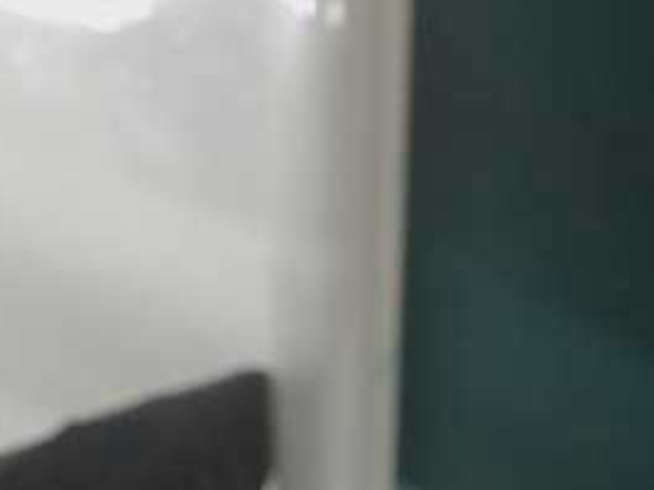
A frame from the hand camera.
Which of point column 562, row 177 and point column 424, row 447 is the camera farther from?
point column 424, row 447
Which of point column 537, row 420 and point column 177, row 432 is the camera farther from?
point column 537, row 420
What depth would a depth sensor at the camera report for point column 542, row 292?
177 millimeters
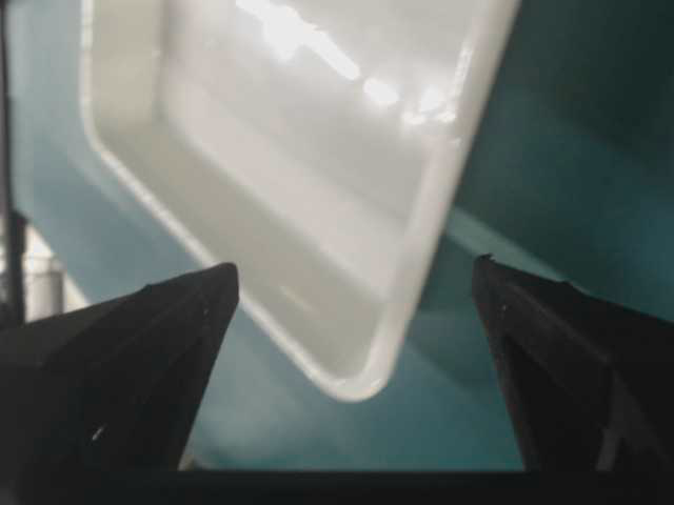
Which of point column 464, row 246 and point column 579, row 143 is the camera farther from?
point column 464, row 246
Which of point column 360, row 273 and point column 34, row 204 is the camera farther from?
point column 34, row 204
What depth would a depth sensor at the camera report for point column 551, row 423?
120 millimeters
